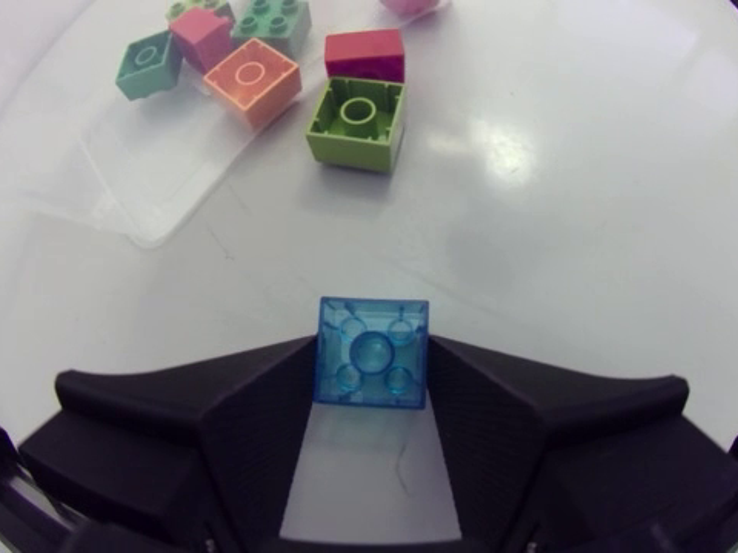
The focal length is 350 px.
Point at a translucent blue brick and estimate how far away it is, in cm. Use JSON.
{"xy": [371, 367], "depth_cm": 10.4}
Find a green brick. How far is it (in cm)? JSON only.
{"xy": [357, 123], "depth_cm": 12.1}
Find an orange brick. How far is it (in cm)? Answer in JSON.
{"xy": [254, 79], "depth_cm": 13.3}
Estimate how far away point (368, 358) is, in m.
0.105
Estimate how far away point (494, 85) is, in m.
0.150
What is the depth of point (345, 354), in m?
0.106
